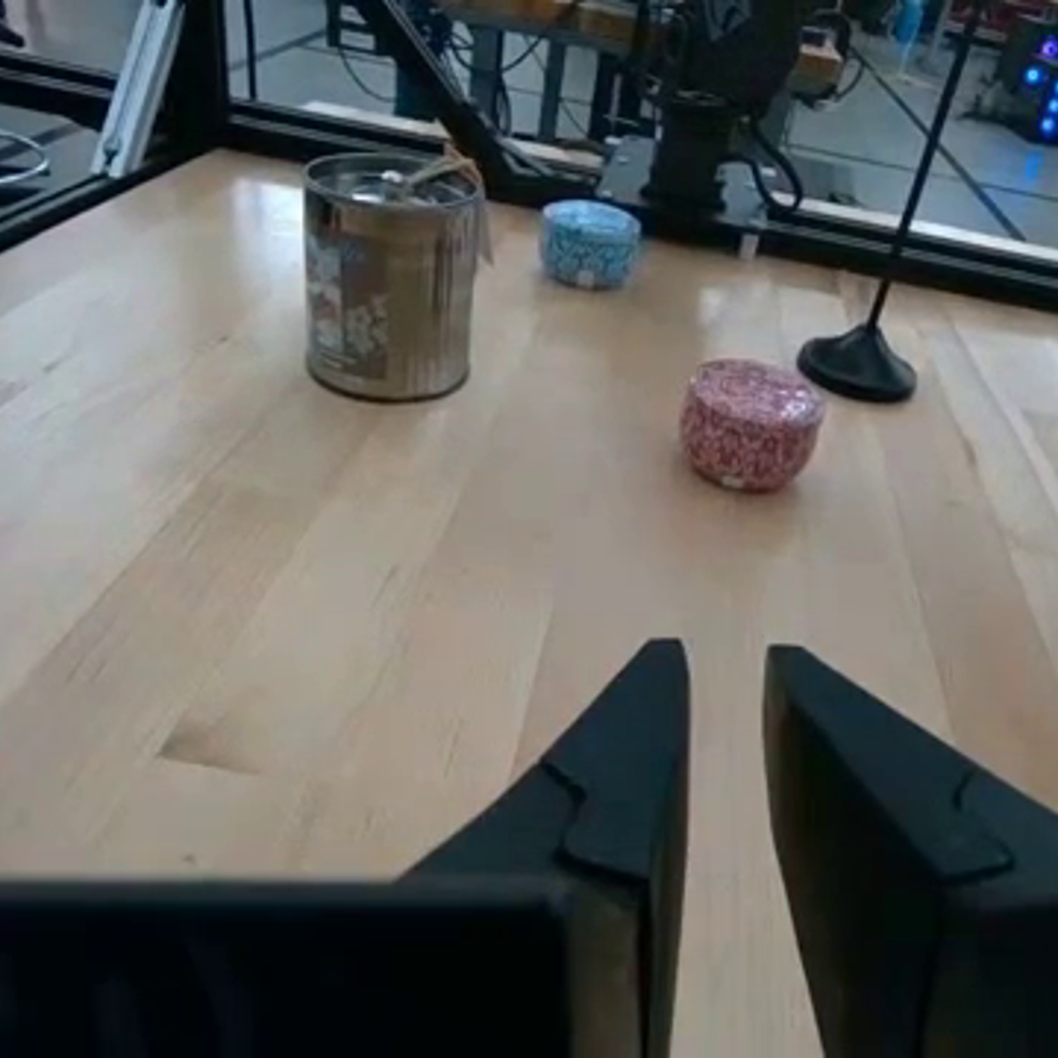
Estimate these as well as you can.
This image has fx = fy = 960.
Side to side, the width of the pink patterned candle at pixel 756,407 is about 5.9 cm.
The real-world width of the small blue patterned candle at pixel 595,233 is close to 5.9 cm.
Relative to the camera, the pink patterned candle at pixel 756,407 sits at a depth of 41.1 cm.
